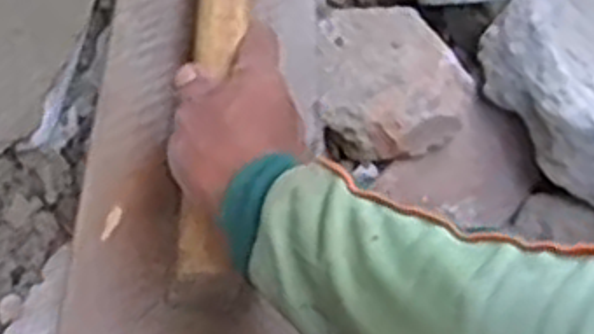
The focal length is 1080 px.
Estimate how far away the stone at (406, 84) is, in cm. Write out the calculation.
Edge pixels: (317, 84), (475, 84)
Real span: about 12.3 cm
Apparent span = 475 - 317 = 158 px
Distance = focal length * real span / apparent span = 1080 * 12.3 / 158 = 84.1 cm
